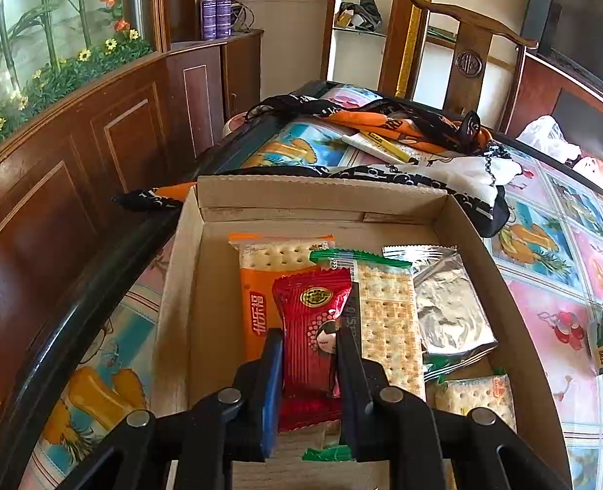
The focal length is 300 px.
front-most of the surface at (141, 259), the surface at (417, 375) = surface at (417, 375)
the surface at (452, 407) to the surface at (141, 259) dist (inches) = 9.1
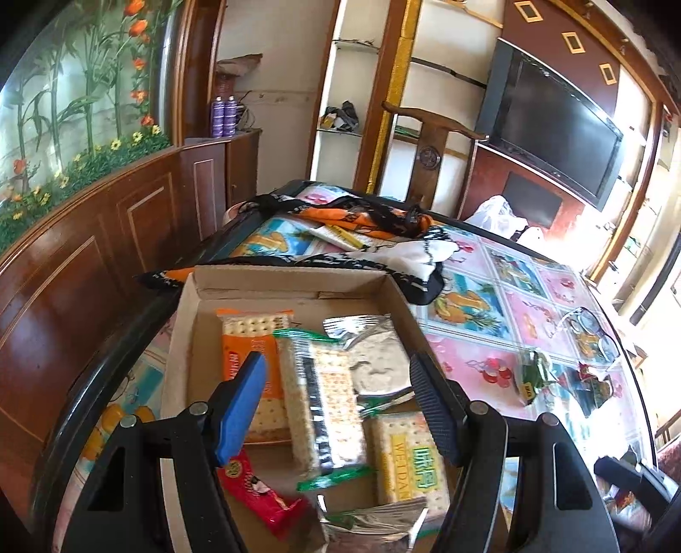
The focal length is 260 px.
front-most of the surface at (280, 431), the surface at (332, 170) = surface at (280, 431)
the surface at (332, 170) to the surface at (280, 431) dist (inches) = 57.9
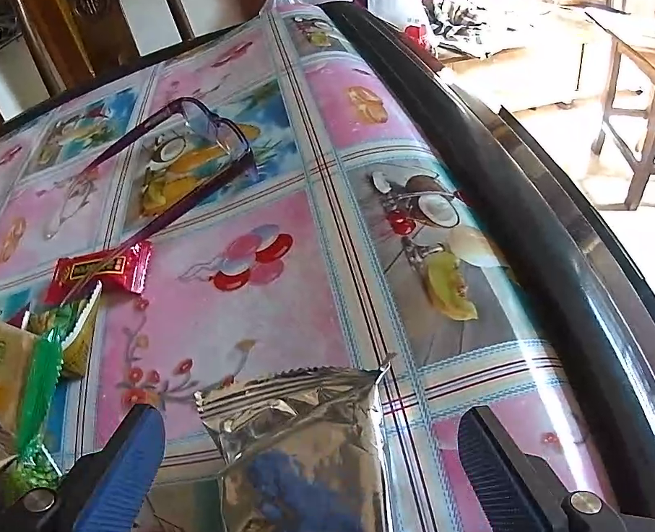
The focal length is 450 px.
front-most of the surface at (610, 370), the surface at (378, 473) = surface at (378, 473)
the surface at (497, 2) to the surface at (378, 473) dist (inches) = 71.4
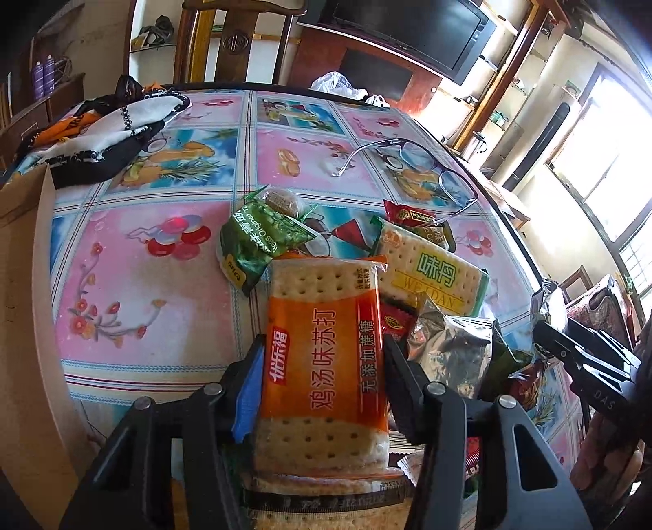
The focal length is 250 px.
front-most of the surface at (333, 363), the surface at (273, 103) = surface at (333, 363)
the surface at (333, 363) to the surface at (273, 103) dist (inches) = 15.6
